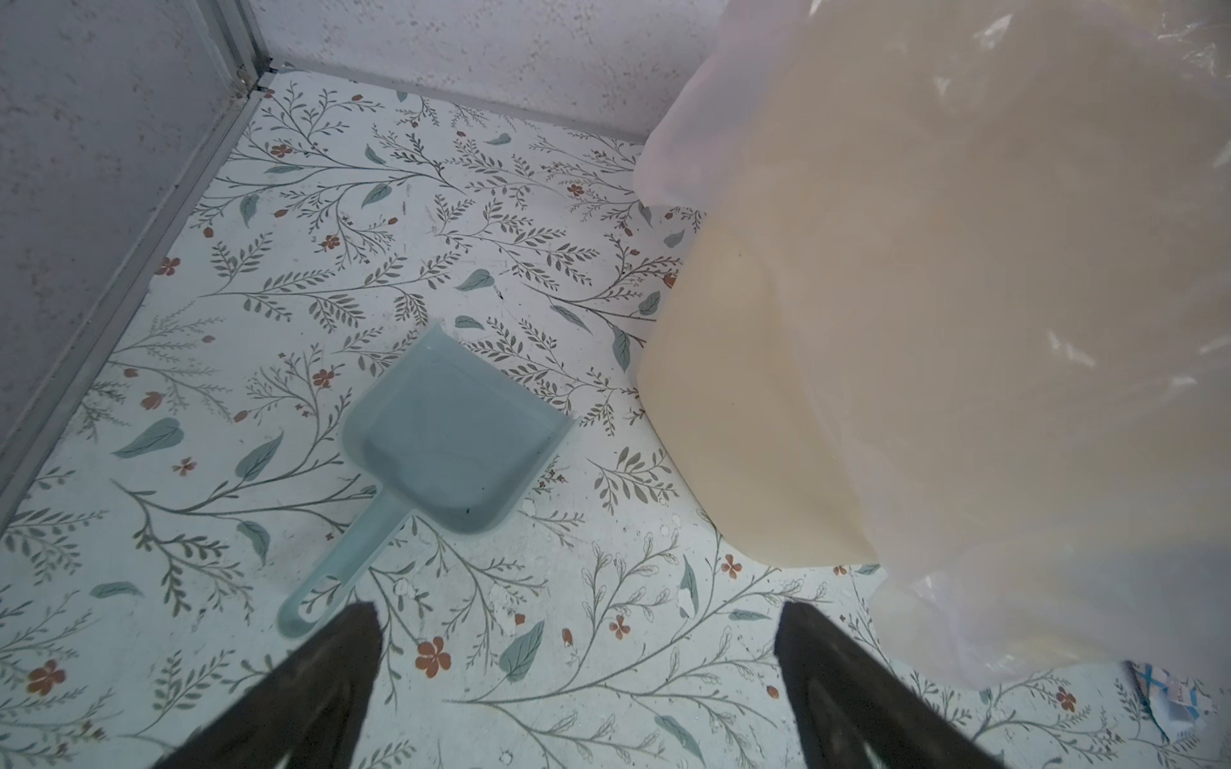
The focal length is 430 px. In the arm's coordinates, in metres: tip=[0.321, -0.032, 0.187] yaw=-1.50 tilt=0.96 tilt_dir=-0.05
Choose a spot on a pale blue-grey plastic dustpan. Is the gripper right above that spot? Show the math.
Pale blue-grey plastic dustpan: at (451, 434)
Going straight down, the gripper lands at: (521, 627)
Offset right in the picture: about -0.053 m
Offset up in the picture: about 0.108 m
Picture right, in the arm's axes = (cos(yaw), sin(yaw)) = (cos(-1.50), sin(-1.50)) = (0.071, -0.997)
Picture up, in the arm's axes = (-sin(yaw), cos(yaw)) = (0.997, 0.071)
Move = offset right * picture right + offset up * picture up = -0.053 * (0.071, -0.997) + 0.108 * (0.997, 0.071) = (0.104, 0.061) m
Target = tip + move = (0.321, -0.032) + (0.104, 0.061) = (0.425, 0.029) m
Distance to move = sqrt(0.104^2 + 0.061^2) = 0.121 m
Lined up (within 0.02 m)? 0.121 >= 0.02, so no
